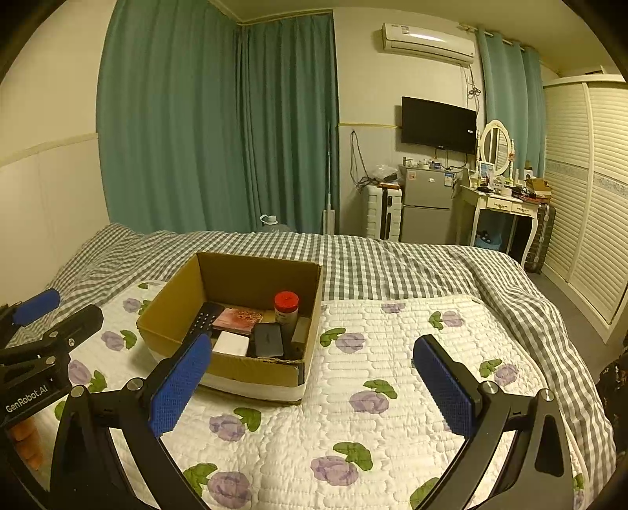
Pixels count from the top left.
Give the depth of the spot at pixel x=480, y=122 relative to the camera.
The depth is 156 cm.
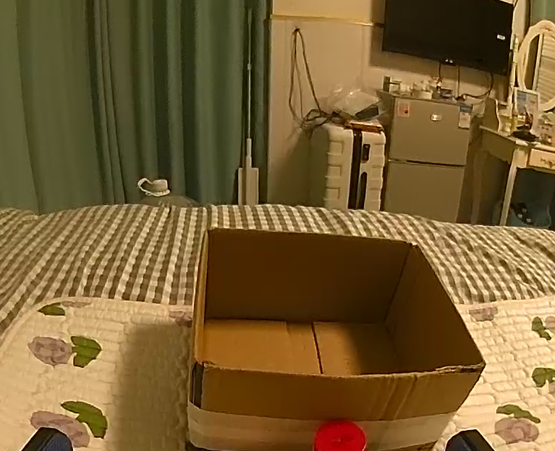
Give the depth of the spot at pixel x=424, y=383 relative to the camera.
The depth is 29 cm.
